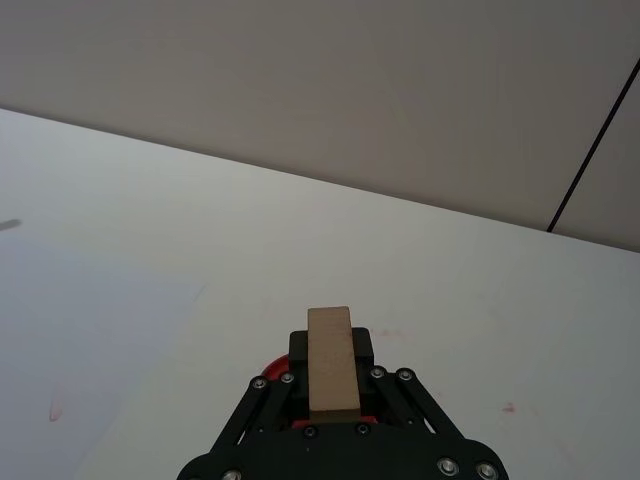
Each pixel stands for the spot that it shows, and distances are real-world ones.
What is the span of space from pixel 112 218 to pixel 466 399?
0.29 meters

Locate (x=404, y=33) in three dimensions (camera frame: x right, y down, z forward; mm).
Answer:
(72, -172, 326)

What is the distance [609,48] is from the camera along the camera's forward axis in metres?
0.29

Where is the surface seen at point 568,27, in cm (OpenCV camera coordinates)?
(18.7, -15.9, 29.1)

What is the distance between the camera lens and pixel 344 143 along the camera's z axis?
15.71 inches

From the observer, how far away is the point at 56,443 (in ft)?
0.58

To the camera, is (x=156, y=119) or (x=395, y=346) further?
(x=156, y=119)

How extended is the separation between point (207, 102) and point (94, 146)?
0.434ft

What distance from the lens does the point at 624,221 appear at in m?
0.36

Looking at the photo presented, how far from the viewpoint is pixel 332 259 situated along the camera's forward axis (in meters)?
0.31

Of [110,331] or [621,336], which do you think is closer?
[110,331]

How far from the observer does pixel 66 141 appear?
423 mm

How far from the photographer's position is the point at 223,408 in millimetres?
199

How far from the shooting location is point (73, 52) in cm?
41.6

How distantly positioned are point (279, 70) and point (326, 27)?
6.0 cm

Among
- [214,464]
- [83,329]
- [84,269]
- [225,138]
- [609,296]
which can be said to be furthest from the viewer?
[225,138]

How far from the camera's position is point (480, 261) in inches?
13.15

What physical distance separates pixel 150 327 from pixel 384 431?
0.570ft

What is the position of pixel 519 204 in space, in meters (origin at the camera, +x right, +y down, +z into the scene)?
(0.198, -0.035, 0.385)

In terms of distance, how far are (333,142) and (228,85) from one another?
12.0cm

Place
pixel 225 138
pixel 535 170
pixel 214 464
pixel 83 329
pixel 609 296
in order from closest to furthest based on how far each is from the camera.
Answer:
pixel 214 464, pixel 83 329, pixel 609 296, pixel 535 170, pixel 225 138

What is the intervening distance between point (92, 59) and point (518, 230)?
47.2cm

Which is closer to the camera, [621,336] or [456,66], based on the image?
[621,336]
